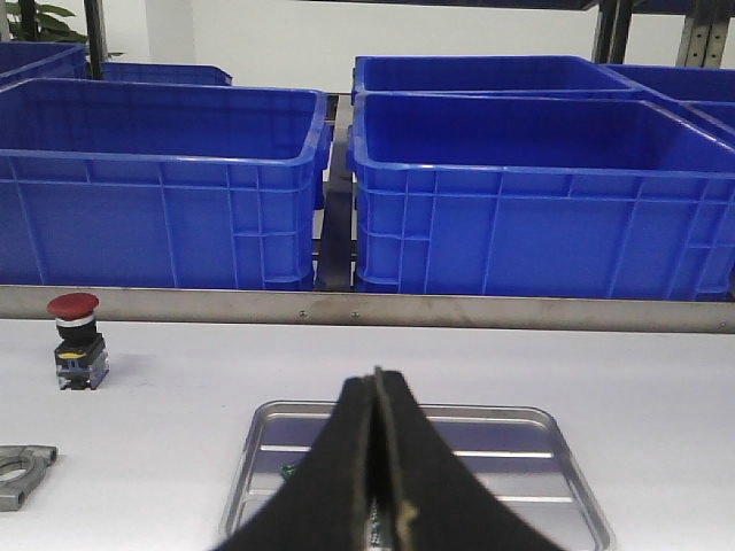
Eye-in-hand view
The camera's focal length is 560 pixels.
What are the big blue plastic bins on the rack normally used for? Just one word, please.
Storage
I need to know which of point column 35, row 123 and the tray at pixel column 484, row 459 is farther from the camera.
point column 35, row 123
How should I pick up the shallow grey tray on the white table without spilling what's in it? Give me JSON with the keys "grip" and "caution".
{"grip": "hold the rim on two opposite sides", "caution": "keep it level so nothing inside slides out"}
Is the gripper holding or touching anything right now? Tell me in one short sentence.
The dark gripper doesn't appear to be holding or touching anything.
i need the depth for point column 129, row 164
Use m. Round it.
roughly 0.54 meters
